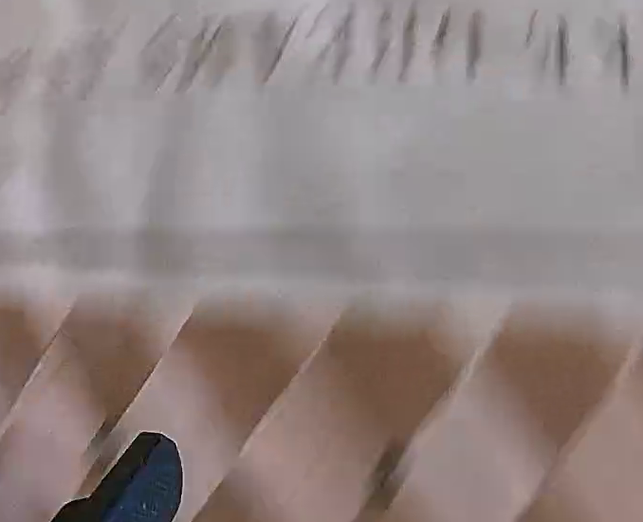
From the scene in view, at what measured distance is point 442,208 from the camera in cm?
20.9

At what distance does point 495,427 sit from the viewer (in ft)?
0.645

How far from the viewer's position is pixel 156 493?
10.1 centimetres

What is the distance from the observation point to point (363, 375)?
208 millimetres

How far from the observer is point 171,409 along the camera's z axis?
222 mm

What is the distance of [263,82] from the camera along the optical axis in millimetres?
230

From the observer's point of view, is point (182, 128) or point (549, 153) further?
point (182, 128)

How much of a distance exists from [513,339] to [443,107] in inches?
3.57

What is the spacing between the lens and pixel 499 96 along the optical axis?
0.688 feet

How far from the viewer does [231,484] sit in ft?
0.701

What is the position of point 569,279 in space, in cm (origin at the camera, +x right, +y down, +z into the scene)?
(8.8, 0.7, 19.7)

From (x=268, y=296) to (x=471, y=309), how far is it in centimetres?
7.5

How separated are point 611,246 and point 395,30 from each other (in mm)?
119

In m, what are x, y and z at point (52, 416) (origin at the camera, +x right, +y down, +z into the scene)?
(-0.121, 0.066, 0.233)

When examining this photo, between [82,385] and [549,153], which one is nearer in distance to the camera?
[549,153]

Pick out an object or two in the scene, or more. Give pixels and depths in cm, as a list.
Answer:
- table [383,162]: 21.6 cm

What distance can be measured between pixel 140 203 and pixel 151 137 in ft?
0.092

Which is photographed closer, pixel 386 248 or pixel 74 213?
pixel 386 248
